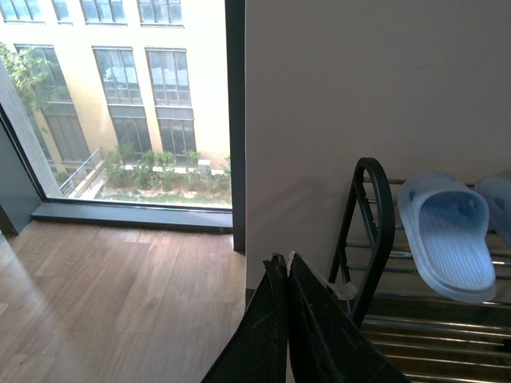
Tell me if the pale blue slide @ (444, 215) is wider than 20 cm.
No
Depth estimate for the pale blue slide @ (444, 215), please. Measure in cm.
42.1 cm
